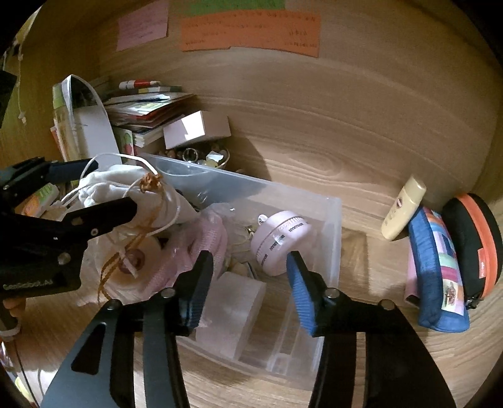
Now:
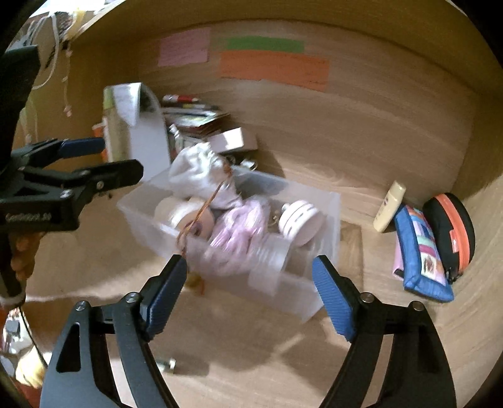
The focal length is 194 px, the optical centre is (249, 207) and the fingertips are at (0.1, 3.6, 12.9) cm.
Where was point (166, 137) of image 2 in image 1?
[113, 133]
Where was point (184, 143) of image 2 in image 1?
[134, 137]
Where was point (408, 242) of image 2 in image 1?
[427, 261]
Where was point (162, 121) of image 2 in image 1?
[106, 115]
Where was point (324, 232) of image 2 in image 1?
[318, 251]
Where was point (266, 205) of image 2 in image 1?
[229, 221]
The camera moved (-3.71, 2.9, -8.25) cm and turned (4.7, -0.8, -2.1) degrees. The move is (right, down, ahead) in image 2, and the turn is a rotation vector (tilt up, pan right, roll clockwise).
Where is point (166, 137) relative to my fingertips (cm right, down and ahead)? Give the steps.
In image 1: (113, 133)
Lens distortion: too large to triangulate
Estimated depth ≈ 29.6 cm
Right of the camera ≈ -14.2 cm
Down from the camera ≈ -12.0 cm
From the fingertips = (right, down, depth) - fingertips = (-14.2, -12.0, 29.6) - (0.1, 3.6, 12.9) = (-14.3, -15.6, 16.7) cm
Between the fingers? no
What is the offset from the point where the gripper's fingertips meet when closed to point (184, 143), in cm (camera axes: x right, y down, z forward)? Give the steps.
In image 1: (134, 137)
Lens distortion: too large to triangulate
Estimated depth ≈ 31.5 cm
Right of the camera ≈ -11.4 cm
Down from the camera ≈ -11.4 cm
From the fingertips = (right, down, depth) - fingertips = (-11.4, -11.4, 31.5) - (0.1, 3.6, 12.9) = (-11.5, -15.0, 18.6) cm
Between the fingers? no
